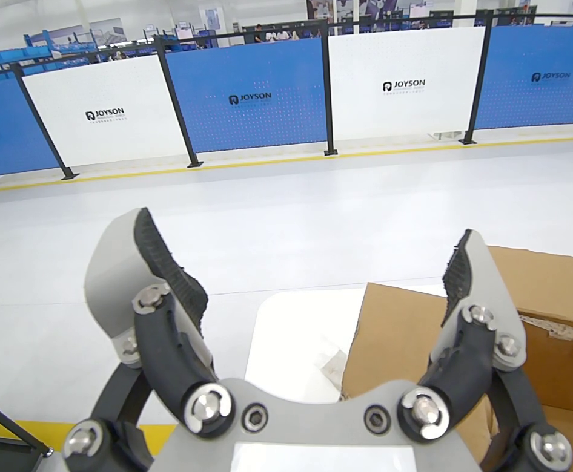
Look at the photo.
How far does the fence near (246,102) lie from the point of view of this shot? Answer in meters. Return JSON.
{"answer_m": 2.63}
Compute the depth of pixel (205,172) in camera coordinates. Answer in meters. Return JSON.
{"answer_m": 2.75}
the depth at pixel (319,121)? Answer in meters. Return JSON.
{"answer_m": 2.71}
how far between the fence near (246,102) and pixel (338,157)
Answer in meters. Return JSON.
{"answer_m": 1.00}
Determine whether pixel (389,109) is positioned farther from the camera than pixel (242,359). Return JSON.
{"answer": true}
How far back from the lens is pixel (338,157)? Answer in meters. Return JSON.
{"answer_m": 2.73}
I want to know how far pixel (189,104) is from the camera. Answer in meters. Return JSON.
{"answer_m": 2.65}
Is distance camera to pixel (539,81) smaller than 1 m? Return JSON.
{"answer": false}
